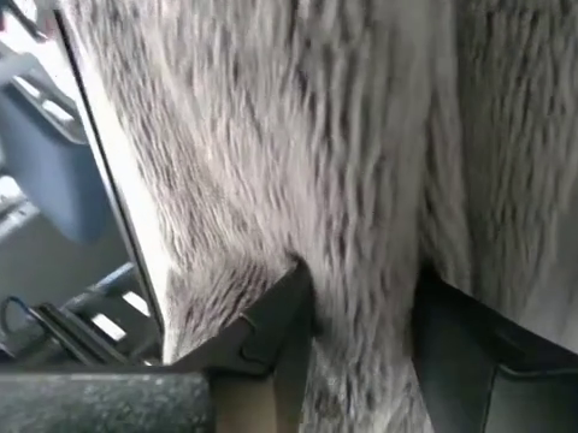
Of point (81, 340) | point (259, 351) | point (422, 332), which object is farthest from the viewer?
point (81, 340)

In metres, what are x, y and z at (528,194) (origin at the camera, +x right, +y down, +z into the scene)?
(0.057, -0.005, 0.088)

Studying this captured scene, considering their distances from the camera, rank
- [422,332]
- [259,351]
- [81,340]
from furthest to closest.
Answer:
[81,340] > [422,332] > [259,351]

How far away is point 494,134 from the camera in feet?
0.280

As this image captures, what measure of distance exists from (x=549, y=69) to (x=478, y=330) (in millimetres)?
56

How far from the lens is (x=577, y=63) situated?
0.241 feet

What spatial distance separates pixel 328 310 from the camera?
0.310 ft

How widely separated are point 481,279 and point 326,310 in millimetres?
42

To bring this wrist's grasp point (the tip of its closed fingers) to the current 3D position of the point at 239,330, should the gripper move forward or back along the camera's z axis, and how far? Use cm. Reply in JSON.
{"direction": "back", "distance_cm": 3.9}

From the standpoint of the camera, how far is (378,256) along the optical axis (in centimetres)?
8.9

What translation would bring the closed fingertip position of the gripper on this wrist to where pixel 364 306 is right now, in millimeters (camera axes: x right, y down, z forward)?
(-2, 3, -15)

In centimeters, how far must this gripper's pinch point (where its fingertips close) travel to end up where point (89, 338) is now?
51.0

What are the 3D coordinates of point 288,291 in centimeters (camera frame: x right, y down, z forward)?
(0.0, 1.6, 8.5)

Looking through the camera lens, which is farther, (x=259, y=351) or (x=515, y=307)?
(x=515, y=307)

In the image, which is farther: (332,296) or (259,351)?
(332,296)

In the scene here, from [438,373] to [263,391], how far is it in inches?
1.71

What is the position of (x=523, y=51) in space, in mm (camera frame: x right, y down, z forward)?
(49, -35, 77)

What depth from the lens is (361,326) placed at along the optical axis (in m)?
0.094

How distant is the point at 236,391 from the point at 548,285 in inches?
3.64

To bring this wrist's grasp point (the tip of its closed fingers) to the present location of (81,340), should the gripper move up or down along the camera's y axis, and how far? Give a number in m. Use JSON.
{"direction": "down", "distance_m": 0.139}

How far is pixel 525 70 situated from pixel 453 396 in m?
0.068

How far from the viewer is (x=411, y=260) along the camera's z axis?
3.56 inches

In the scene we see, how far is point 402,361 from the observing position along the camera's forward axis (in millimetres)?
96

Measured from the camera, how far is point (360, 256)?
0.294 feet

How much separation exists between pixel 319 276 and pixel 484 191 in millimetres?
45

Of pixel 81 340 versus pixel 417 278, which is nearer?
pixel 417 278

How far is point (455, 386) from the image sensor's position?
0.228 ft
